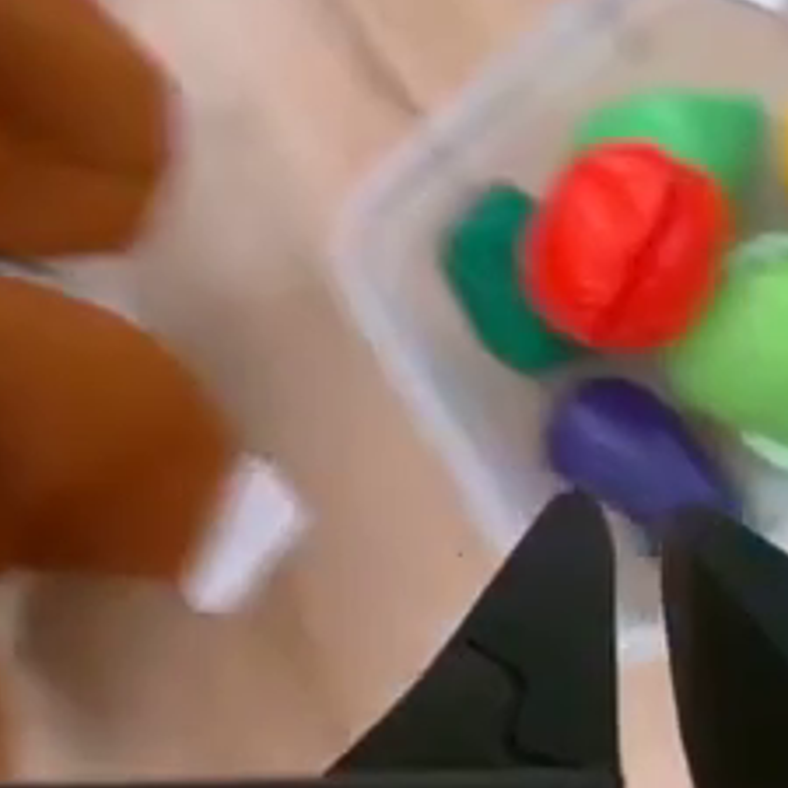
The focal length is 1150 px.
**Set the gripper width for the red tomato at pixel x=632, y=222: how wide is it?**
Just about 4.6 cm.

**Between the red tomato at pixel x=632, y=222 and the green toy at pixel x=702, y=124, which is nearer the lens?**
The red tomato is in front.

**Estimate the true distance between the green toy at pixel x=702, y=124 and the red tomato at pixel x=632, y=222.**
Around 6.5 cm, point to point.

